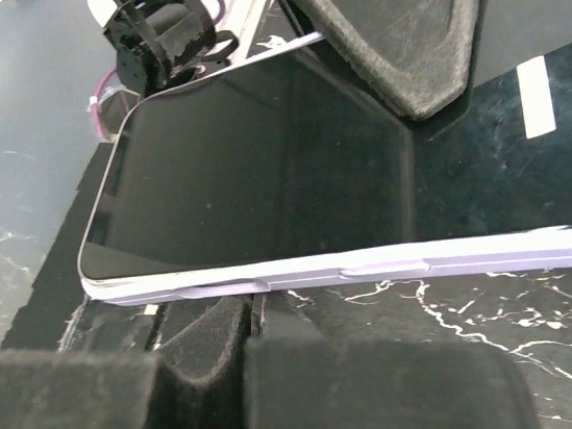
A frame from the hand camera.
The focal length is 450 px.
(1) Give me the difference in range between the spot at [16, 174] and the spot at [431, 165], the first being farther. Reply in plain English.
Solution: Roughly 37.0cm.
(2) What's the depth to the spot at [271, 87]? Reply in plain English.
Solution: Around 12.8cm.
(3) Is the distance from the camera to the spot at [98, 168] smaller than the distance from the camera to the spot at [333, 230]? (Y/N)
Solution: N
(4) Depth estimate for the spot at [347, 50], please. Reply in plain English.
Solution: It's about 11.1cm away.
